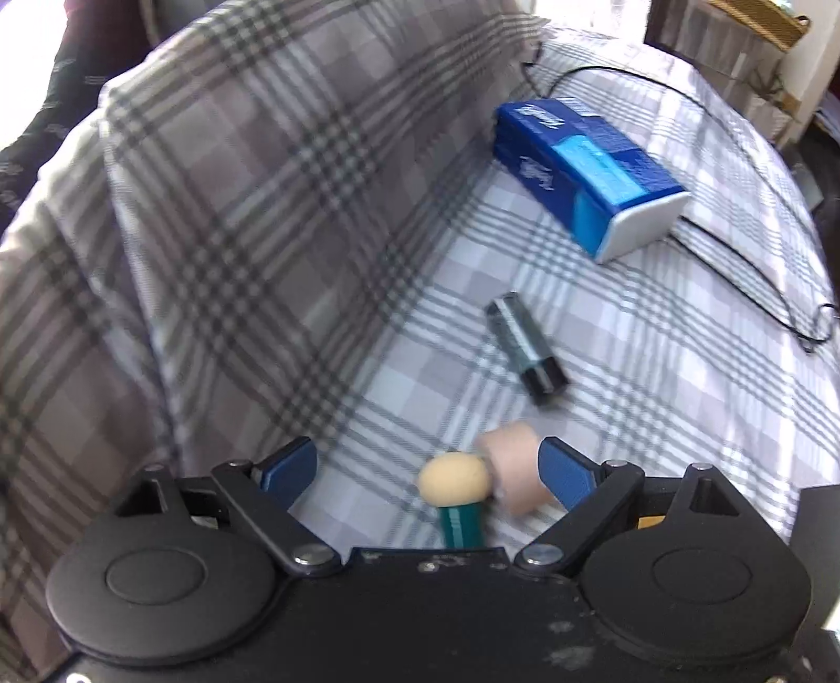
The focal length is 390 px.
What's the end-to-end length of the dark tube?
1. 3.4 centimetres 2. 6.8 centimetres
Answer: 2. 6.8 centimetres
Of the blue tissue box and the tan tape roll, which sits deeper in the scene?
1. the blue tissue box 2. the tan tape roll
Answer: 1. the blue tissue box
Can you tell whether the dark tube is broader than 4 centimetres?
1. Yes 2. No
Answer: 2. No
